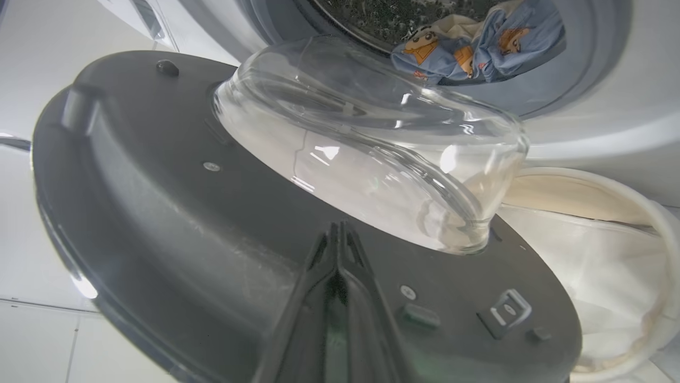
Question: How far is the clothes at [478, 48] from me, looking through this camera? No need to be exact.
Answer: Somewhere near 0.35 m.

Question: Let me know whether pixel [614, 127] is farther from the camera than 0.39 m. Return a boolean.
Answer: false

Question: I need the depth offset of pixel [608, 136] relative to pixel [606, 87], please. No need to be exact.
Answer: By about 0.05 m.

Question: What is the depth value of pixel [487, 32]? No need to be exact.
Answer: The depth is 0.34 m.

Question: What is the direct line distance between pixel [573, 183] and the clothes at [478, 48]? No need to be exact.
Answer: It's about 0.22 m.

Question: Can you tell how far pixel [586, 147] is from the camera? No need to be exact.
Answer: I'd estimate 0.28 m.

